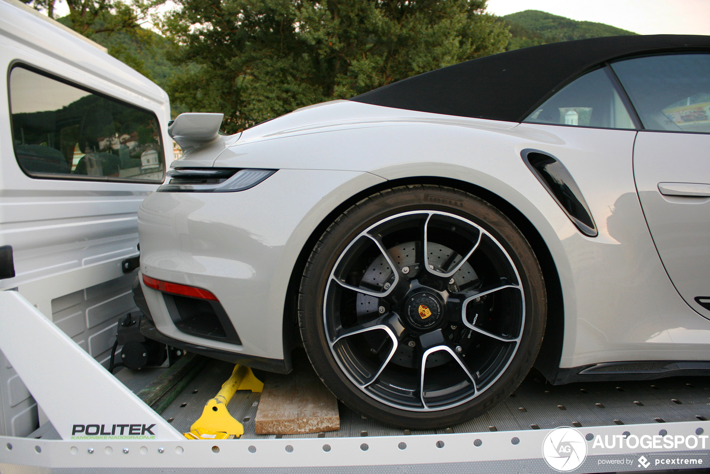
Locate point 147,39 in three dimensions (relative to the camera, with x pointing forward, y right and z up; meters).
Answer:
(16.16, -8.62, 8.20)

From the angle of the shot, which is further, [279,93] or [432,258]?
[279,93]

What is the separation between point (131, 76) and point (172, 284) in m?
1.53

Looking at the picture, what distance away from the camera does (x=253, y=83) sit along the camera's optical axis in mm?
14844

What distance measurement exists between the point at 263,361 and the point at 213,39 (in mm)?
17575

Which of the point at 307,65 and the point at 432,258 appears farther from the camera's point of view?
the point at 307,65

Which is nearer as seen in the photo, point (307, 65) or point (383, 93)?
point (383, 93)

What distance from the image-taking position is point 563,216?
3.81ft

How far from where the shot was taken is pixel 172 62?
16188 mm

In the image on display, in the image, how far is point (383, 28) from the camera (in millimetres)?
13844

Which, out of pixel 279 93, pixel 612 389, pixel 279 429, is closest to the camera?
pixel 279 429

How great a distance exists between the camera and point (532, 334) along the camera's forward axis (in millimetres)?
1182

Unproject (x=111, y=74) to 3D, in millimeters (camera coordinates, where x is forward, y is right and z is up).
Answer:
(1934, -1212, 806)

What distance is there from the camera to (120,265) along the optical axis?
5.69 ft

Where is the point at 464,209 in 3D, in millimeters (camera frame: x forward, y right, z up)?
(1165, 328, 82)

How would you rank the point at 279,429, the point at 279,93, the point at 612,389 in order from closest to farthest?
the point at 279,429
the point at 612,389
the point at 279,93

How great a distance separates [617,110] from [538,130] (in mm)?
286

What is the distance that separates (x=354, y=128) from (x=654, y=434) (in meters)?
1.21

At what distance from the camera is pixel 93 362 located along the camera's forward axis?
43.0 inches

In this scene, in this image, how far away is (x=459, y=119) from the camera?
1.31 metres

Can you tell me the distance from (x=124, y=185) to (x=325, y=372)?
4.80 feet

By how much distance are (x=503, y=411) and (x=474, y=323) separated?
31 centimetres

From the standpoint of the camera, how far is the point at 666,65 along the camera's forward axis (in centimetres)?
134
